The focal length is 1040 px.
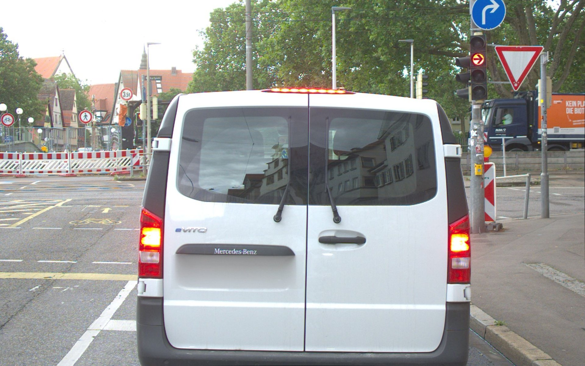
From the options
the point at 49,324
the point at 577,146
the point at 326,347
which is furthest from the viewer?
the point at 577,146

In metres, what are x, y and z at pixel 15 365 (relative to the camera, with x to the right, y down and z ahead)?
(-1.96, 1.32, 7.46)

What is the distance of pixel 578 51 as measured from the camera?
51.0 metres

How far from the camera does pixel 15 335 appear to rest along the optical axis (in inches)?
335

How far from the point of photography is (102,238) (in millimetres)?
16385

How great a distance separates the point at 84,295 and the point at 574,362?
540cm

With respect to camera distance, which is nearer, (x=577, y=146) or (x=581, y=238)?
(x=581, y=238)

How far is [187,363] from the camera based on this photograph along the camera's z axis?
17.7 feet

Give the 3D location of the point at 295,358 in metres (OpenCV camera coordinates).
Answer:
(0.03, 0.93, 5.47)

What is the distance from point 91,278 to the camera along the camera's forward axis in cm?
1197

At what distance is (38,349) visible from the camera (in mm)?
8049

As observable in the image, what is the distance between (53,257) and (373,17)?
30530 mm

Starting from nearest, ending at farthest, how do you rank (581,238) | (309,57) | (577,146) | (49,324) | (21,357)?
(21,357) < (49,324) < (581,238) < (577,146) < (309,57)

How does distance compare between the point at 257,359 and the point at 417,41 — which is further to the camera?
the point at 417,41

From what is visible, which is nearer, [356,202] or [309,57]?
[356,202]

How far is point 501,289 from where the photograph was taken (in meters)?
11.0

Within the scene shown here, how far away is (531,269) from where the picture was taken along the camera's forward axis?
12.9 m

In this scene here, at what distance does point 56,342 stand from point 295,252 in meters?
3.56

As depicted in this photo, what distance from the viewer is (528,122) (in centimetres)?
4420

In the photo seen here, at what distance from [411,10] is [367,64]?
8.10m

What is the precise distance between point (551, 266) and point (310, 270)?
8488 millimetres

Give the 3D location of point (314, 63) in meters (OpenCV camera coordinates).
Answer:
(1.14, -5.36, 48.90)

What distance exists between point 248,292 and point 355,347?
633 millimetres
